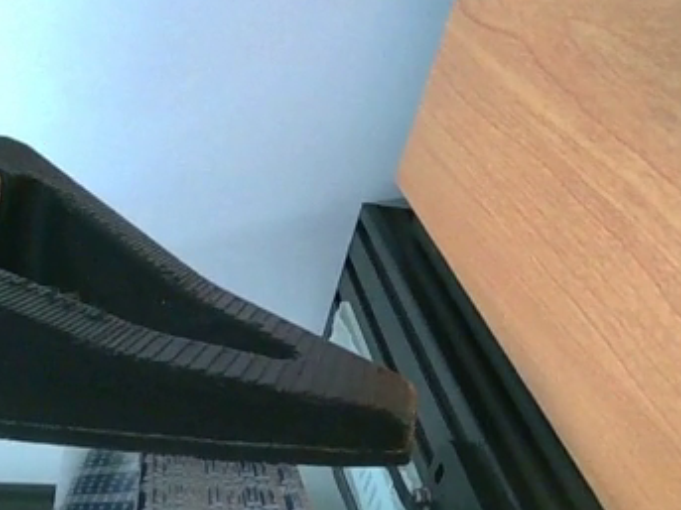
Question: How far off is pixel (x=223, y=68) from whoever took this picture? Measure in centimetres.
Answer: 45 cm

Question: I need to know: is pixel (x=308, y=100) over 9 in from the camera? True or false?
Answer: True

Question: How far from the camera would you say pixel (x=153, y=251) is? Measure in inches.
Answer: 4 in

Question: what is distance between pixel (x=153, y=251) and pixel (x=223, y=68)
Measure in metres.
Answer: 0.36 m

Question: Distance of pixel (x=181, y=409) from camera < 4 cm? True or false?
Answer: False

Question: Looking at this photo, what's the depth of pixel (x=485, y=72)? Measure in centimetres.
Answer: 37 cm

